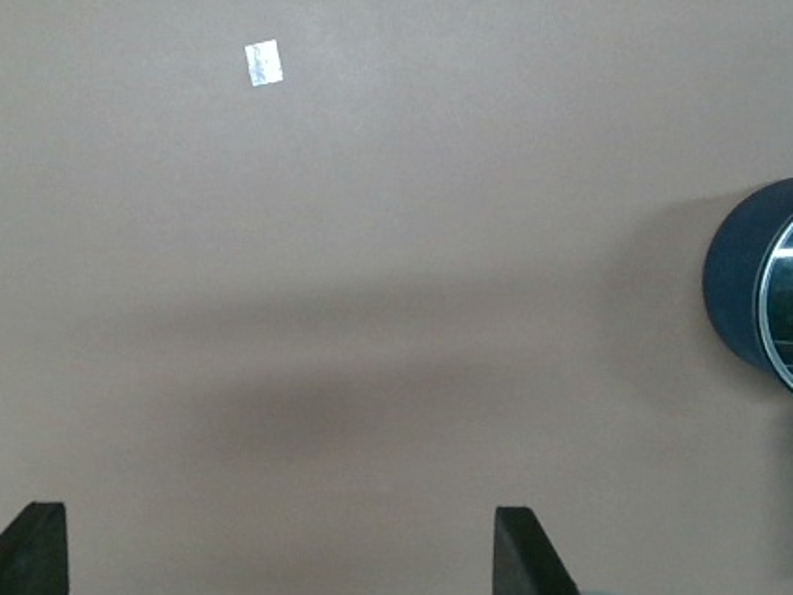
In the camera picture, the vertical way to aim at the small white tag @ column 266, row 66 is up.
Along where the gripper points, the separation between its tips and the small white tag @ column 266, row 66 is 40 centimetres.
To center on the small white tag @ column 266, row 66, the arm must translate left.
